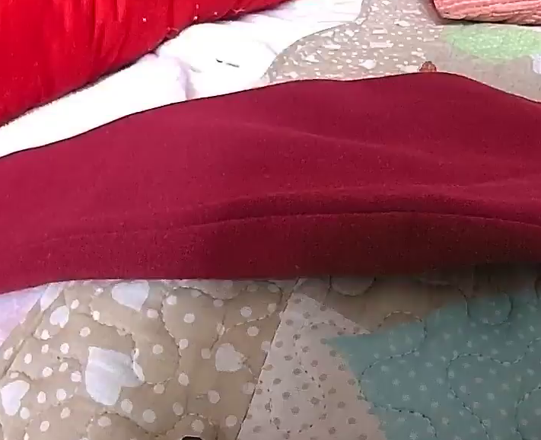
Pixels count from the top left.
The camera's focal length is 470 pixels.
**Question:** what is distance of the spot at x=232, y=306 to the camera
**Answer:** 14.0 centimetres

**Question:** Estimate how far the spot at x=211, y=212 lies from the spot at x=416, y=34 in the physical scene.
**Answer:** 26.6 centimetres

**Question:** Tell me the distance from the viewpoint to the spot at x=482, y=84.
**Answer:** 21.0 centimetres

